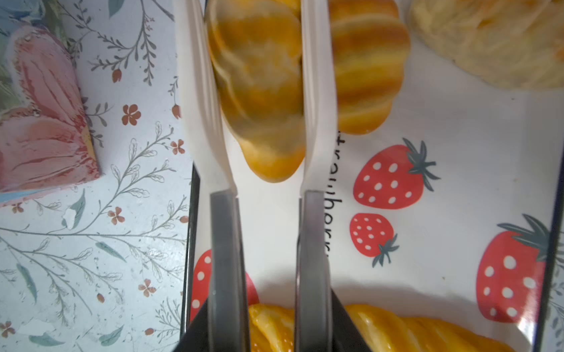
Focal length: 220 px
So how far away from us is the tray near column 440, row 115 in this picture, in millimeters? Use a full sentence. Answer: The camera is separated from the tray near column 440, row 115 by 173 mm.
camera distance: point column 341, row 74 less than point column 176, row 182? Answer: Yes.
What depth does the camera see point column 98, row 22 at, in millimeters? Use a full sentence. Answer: The depth of point column 98, row 22 is 167 mm.
